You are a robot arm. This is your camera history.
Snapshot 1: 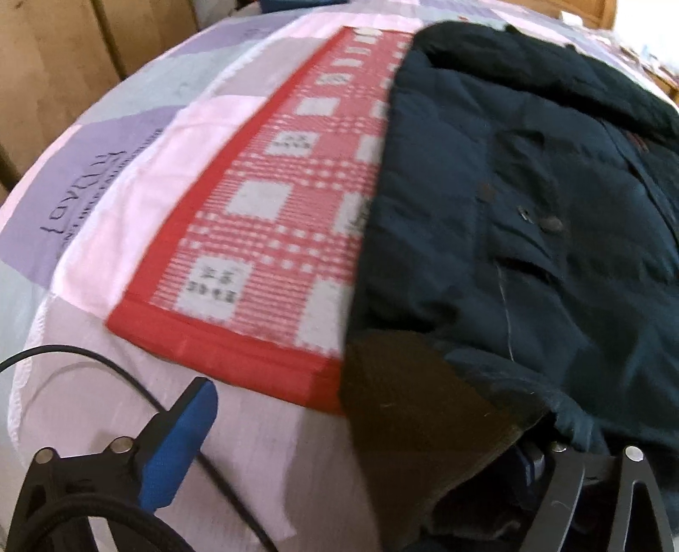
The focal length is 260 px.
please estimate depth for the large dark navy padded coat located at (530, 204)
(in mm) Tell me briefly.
I'd estimate 145 mm.
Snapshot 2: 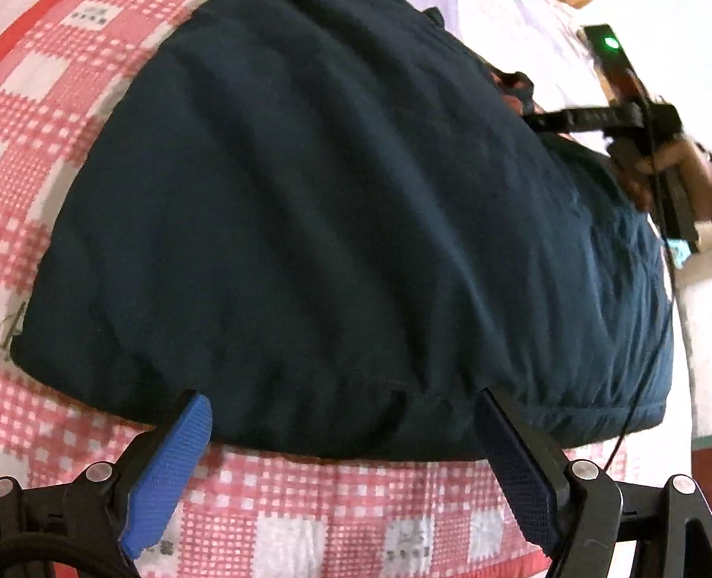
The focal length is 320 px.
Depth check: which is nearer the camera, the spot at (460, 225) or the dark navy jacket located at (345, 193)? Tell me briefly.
It's the dark navy jacket located at (345, 193).
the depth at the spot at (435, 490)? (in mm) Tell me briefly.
About 184 mm from the camera.
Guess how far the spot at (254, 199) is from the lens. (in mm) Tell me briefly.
Roughly 131 mm.
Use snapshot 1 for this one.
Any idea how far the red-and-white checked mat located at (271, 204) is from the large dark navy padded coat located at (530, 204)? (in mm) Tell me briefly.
Looks like 171 mm.
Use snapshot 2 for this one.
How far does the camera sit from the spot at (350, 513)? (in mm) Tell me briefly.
Around 152 mm.
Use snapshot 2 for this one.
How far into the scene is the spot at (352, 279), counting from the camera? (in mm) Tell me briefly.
Roughly 141 mm from the viewpoint.
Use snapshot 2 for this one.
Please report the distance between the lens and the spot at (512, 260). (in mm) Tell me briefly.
I'd estimate 176 mm.
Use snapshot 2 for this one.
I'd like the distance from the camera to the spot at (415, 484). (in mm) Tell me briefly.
It's roughly 179 mm from the lens.
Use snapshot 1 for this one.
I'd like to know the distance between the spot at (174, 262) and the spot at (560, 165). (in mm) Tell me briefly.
Approximately 283 mm.
